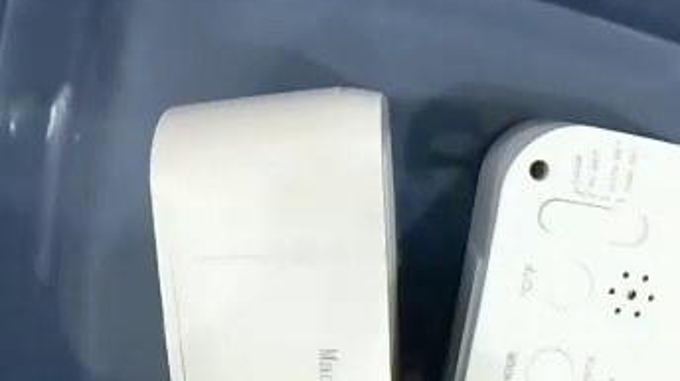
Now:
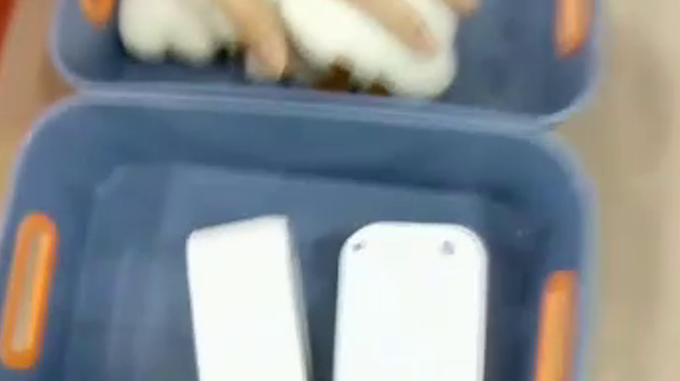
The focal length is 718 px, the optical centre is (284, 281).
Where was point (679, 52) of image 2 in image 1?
out of view
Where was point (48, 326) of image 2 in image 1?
out of view
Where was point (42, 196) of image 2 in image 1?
out of view
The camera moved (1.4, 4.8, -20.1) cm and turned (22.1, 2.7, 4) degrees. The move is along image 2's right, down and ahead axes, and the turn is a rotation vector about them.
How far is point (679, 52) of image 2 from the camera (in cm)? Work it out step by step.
In image 1: out of view, so can't triangulate
Depth ≈ 40.7 cm
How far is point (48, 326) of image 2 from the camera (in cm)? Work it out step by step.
In image 1: out of view, so can't triangulate
Depth ≈ 38.6 cm
